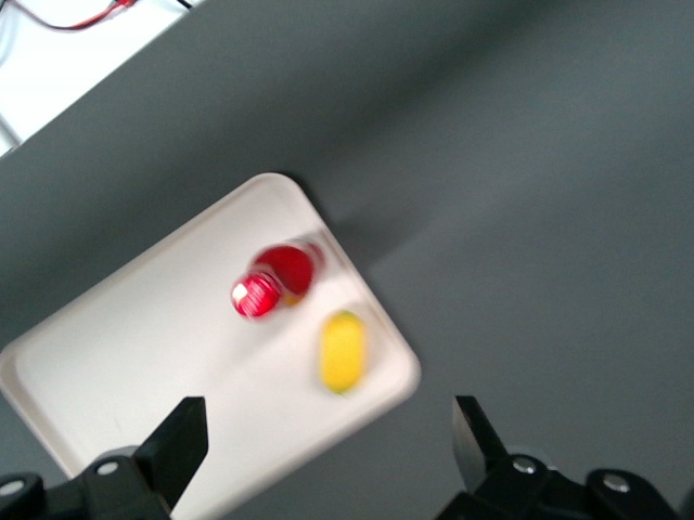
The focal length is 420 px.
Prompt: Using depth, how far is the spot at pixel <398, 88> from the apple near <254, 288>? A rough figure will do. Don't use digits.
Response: no apple visible

Prompt: Does the gap between the lens and the spot at pixel <266, 21> exceed 30 centimetres? Yes or no?
Response: yes

Prompt: Camera distance of the tray near <130, 379>? A rough figure will do. Don't use digits.
Response: forty-four centimetres

Prompt: Relative to the camera, is the bottle farther off than the spot at pixel <586, 451>? Yes or no?
Response: no

